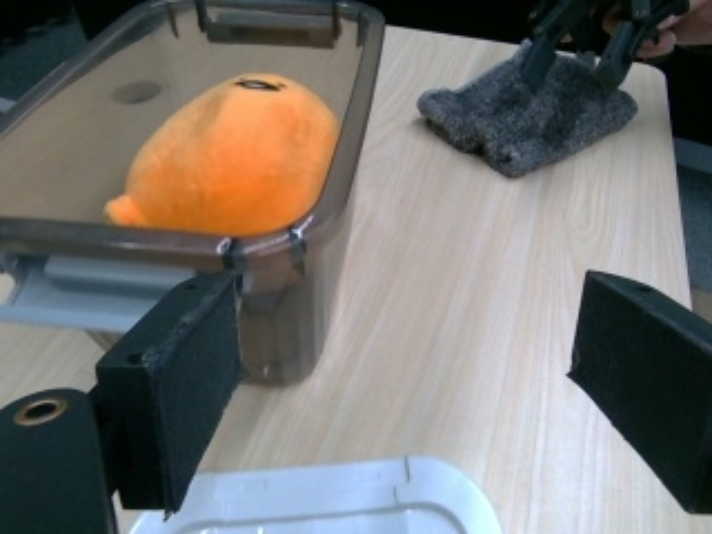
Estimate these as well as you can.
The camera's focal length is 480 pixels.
how far away is the spot at pixel (463,337) from the camera in this shot
(in m)
=> 0.291
Camera-wise, the spot at pixel (481,114) or the spot at pixel (212,156), which is closer?
=> spot at pixel (212,156)
Tell me how far into the scene the spot at pixel (232,223) sits, measured from the camera. (in m)
=> 0.242
